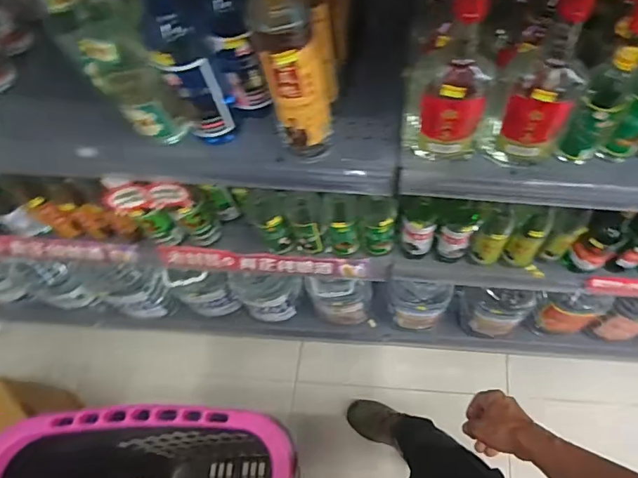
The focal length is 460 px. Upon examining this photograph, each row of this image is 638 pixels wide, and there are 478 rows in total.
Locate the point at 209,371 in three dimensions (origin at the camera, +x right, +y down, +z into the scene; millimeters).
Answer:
(-292, 369, 1328)

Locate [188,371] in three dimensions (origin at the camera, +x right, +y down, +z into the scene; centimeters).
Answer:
(-34.6, 36.8, 133.1)

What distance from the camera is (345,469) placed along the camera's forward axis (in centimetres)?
122.7

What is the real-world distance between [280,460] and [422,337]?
0.772 meters

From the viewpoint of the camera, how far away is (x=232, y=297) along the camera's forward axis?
1134mm

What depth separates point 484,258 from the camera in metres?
0.839

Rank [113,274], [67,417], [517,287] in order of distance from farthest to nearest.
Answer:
[113,274]
[517,287]
[67,417]

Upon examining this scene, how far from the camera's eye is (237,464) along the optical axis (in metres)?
0.988

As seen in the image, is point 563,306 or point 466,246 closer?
point 466,246

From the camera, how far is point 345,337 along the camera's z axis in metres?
1.277

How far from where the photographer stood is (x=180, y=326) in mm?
1301

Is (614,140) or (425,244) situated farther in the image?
(425,244)

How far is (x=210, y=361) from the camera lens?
1321 millimetres

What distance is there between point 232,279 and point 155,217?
0.877 feet

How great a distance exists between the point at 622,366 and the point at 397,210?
1.011 metres

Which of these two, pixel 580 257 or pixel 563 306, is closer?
pixel 580 257

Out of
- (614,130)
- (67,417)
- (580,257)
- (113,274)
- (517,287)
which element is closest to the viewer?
(614,130)

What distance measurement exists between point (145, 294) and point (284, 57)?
32.52 inches

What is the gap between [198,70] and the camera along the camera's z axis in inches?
21.54

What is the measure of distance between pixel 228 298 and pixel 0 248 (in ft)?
1.456

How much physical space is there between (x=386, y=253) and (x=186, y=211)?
1.204 feet

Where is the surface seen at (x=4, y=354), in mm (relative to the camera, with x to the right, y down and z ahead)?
(-921, 352, 1542)

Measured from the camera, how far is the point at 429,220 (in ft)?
2.576
